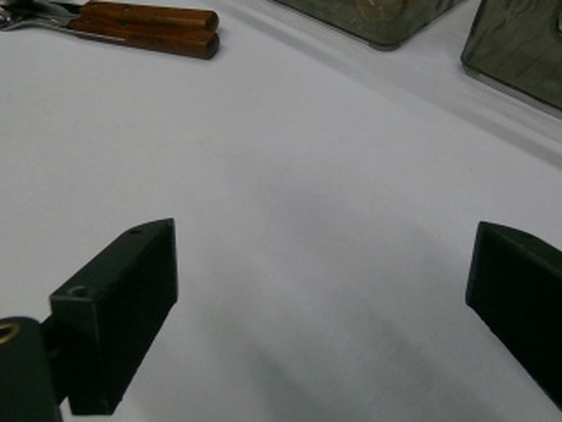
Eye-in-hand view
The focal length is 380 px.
Q: Checking: how far is pixel [561, 173] from my camera right now?
A: 15.4 cm
Q: Checking: how far is pixel [74, 229] from my camera right now?
A: 15.5 cm
Q: Checking: how far is the wooden handles at [150, 27] from my camera right now?
A: 22.8 cm
Q: Checking: how far is the bin at [561, 60] from my camera right now?
A: 16.3 cm
Q: Checking: how far is pixel [132, 74] from my camera right now?
A: 21.7 cm
Q: Checking: how far is pixel [90, 108] from my camera right now?
A: 20.2 cm
Q: Please tell me the depth of pixel [341, 81] as seen from the camera.
A: 20.0 cm
